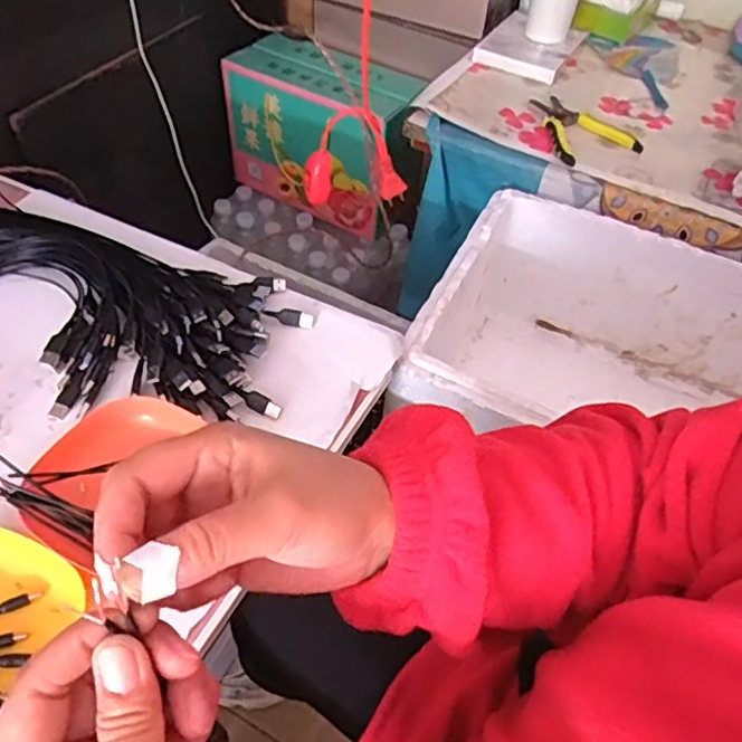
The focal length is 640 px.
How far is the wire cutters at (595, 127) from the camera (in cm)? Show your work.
Opposite edges: (529, 100), (639, 154)
True size ~ 16.6 cm
Size in the image = sqrt((639 - 529)**2 + (154 - 100)**2) = 123 px
Depth = focal length * true size / size in the image = 640 * 16.6 / 123 = 86.4 cm
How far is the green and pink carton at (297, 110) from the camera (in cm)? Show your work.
Opposite edges: (223, 84), (424, 84)
True size ~ 36.1 cm
Size in the image = 424 - 223 = 201 px
Depth = focal length * true size / size in the image = 640 * 36.1 / 201 = 114.9 cm
